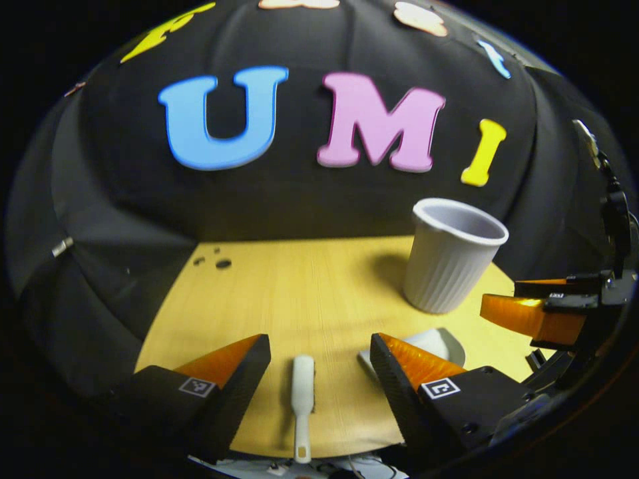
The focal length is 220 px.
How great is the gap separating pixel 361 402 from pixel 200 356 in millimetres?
268

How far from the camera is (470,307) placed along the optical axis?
0.369m

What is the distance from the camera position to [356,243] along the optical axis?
2.088 feet

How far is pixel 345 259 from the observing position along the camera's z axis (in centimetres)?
55.9

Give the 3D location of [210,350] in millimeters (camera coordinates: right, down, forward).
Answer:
(-185, 212, 279)

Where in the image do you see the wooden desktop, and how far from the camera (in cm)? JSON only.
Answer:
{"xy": [309, 293], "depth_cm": 43.9}

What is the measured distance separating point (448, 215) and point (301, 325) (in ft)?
1.253

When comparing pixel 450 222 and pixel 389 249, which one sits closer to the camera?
pixel 450 222

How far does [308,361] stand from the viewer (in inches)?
10.15

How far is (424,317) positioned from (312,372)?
0.256m

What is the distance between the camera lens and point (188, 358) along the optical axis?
254mm

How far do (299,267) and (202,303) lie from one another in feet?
0.828

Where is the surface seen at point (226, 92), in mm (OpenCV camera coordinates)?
(-183, -331, 292)

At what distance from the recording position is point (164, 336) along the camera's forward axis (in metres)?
0.284

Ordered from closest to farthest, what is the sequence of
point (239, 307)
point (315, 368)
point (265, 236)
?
point (315, 368)
point (239, 307)
point (265, 236)

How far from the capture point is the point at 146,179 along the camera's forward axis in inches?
15.72

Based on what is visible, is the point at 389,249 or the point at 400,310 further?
the point at 389,249

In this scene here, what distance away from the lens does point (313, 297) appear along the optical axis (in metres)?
0.427
